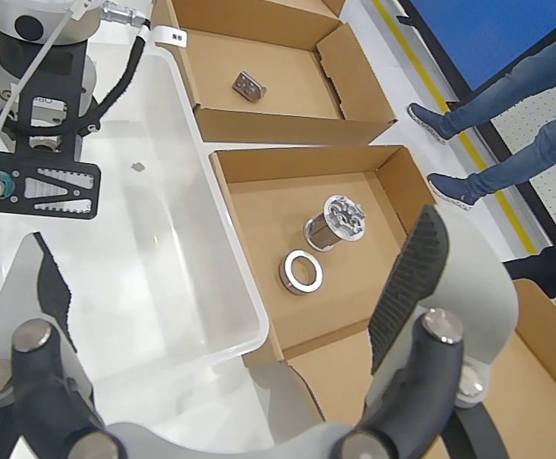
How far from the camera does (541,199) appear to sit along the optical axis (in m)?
1.816

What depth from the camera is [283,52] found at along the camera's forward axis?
0.588m

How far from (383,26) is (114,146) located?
219.4 cm

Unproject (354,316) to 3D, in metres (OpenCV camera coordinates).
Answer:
(0.087, 0.106, 0.448)

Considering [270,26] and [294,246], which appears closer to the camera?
[294,246]

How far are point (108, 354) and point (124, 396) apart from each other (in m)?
0.035

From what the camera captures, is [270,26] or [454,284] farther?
[270,26]

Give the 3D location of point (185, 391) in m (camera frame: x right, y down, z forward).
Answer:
(-0.082, 0.143, 0.322)

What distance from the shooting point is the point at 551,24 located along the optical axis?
1.607 metres

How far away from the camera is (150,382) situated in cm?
31.2

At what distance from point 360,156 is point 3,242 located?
0.432 meters

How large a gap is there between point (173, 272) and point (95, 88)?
0.207m

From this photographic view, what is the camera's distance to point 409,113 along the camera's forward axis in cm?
185.7

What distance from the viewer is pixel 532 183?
1818 mm

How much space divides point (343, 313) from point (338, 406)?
14.5cm

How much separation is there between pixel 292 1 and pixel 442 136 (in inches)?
60.64

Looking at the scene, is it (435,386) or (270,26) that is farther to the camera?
(270,26)

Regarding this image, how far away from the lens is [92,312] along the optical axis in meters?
0.308

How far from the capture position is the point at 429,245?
0.312ft

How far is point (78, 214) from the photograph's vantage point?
0.741 feet

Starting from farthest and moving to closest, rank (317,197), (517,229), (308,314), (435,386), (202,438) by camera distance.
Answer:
(517,229) → (317,197) → (308,314) → (202,438) → (435,386)

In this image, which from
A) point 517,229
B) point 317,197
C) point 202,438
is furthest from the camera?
point 517,229

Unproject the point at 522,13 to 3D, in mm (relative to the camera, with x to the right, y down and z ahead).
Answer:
(1178, -1021, 1674)
